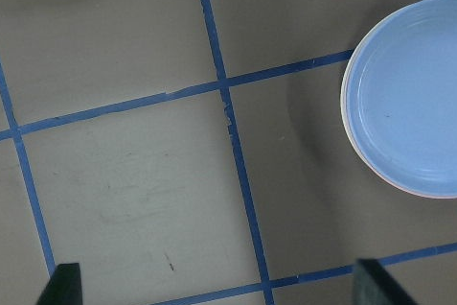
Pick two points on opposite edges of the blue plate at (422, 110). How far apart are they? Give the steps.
True size ≈ 19.9 cm
Edges: (412, 4), (412, 194)
Size in the image = 194 - 4 = 190 px
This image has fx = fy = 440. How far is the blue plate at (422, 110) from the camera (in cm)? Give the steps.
Distance from the camera = focal length × true size / size in the image = 440 × 19.9 / 190 = 46.1 cm
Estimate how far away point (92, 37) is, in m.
0.50
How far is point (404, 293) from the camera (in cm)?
12.3
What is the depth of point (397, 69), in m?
0.48
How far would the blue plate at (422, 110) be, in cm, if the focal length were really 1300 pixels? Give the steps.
Distance from the camera = focal length × true size / size in the image = 1300 × 19.9 / 190 = 136.2 cm
